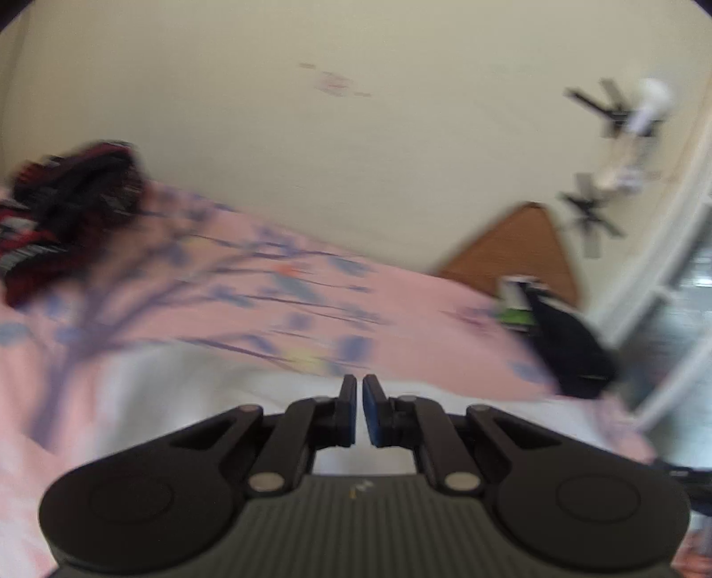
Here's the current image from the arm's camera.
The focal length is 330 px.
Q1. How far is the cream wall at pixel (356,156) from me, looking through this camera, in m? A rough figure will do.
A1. approximately 0.41 m

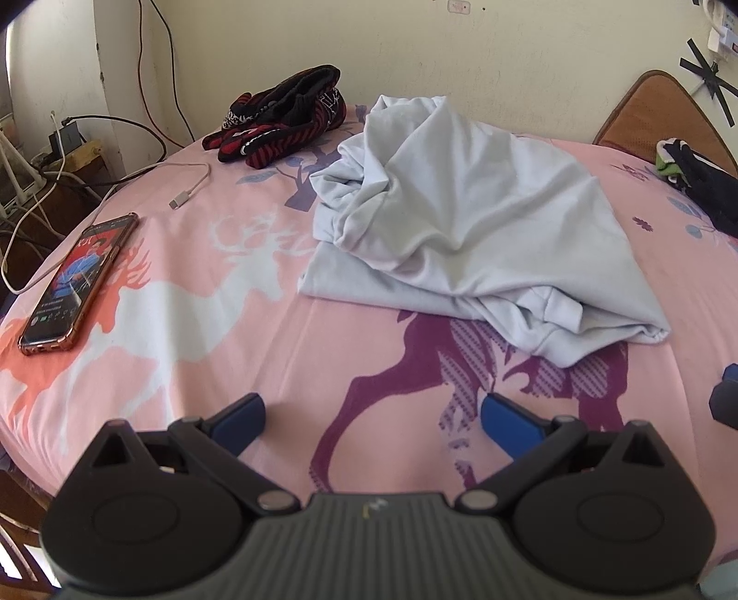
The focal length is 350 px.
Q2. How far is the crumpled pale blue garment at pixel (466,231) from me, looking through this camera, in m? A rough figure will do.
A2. approximately 0.21 m

